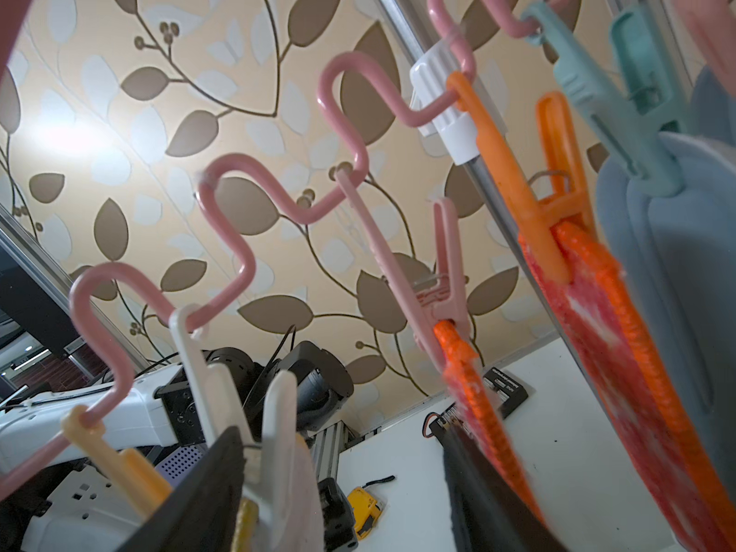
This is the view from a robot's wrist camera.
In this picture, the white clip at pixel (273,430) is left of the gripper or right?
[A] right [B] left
[B]
